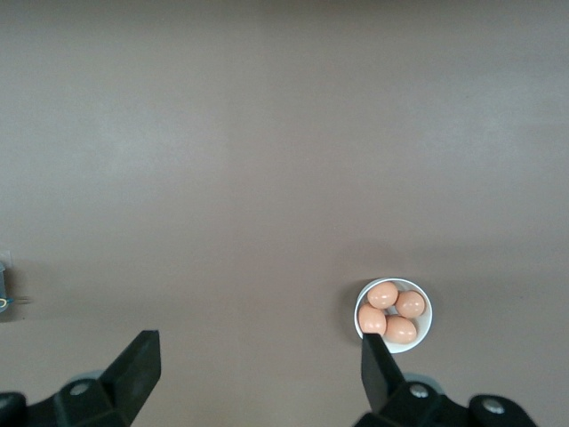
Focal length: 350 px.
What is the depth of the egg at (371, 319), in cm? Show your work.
Actual size: about 3.9 cm
Edge pixels: (358, 319), (385, 319)
Size in the image = 385 - 358 = 27 px
Depth = focal length * actual size / size in the image = 350 * 3.9 / 27 = 50.6 cm
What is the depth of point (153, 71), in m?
0.535
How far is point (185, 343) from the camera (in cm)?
57.9
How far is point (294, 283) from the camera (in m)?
0.566
